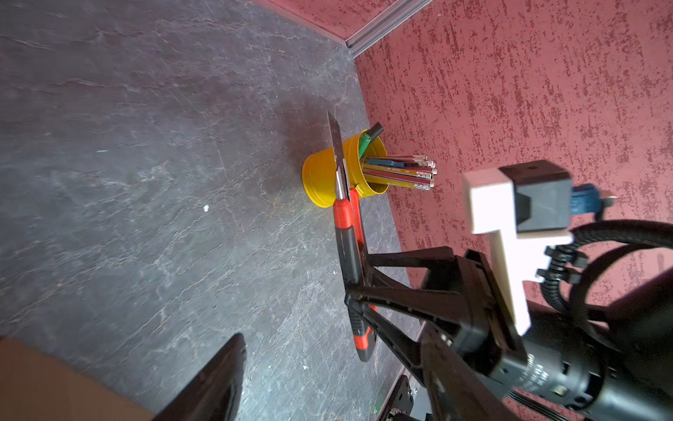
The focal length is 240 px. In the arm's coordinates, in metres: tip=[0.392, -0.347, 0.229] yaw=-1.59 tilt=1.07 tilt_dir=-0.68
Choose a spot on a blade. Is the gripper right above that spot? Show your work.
Blade: pixel (342, 186)
Going straight down, the gripper lands at: (165, 314)
Error right in the picture ≈ 0.036 m
Error up in the picture ≈ 0.082 m
Picture right, in the arm's axes = (cos(yaw), sin(yaw)) = (cos(-1.59), sin(-1.59)) = (-0.019, -1.000)
Picture up, in the arm's axes = (-sin(yaw), cos(yaw)) = (1.000, -0.019)
Move = error right × picture right + error up × picture up = 0.036 × (-0.019, -1.000) + 0.082 × (1.000, -0.019) = (0.081, -0.038) m
New position = tip + move = (0.392, -0.347) + (0.081, -0.038) = (0.473, -0.385) m
Length of the move = √(0.081² + (-0.038)²) = 0.089 m
Lined up (within 0.02 m)? 0.089 ≥ 0.02, so no
